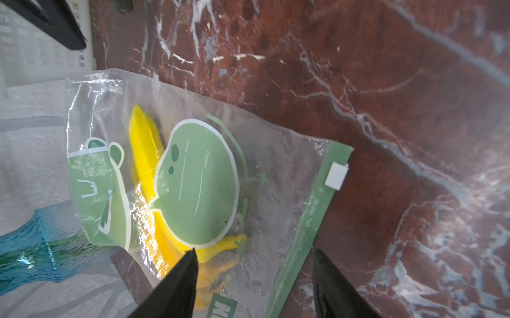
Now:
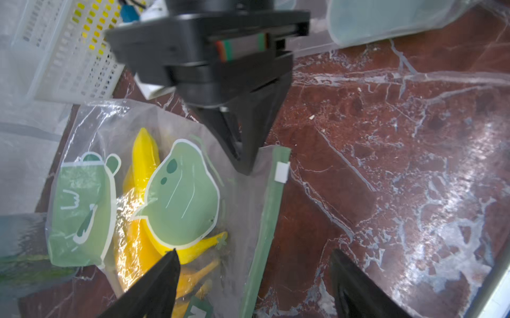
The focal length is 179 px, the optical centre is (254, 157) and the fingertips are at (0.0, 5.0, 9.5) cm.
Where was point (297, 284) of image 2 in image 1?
[357, 263]
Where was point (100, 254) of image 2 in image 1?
[124, 244]
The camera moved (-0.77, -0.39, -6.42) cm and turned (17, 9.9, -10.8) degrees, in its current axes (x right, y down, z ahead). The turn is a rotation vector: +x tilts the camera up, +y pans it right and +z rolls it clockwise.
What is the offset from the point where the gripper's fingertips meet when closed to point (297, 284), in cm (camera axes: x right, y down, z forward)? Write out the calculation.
Same point in image 1: (357, 263)
Lens distortion: small
Corrected for the turn = (357, 263) rotated by (-17, -9.9, 10.8) degrees = (311, 359)
Shift in y = 359 - 284 = 75 px
Pixels from centre = 359 - 157 = 202 px
Depth = (focal length * move down - pixels from centre * move ahead) / shift = (179 * (-0.39) - 202 * (-6.42)) / 75 = (-69.81 - (-1296.84)) / 75 = 1227.03 / 75 = 16.4 cm
Right of the camera ≈ 3.9 cm
Down from the camera ≈ 10.9 cm
Offset = (right, down, depth) - fingertips = (3.9, 10.9, 16.4) - (0.0, 5.0, 9.5) = (3.9, 5.9, 6.9) cm
Would closing now pinch that exact spot? no
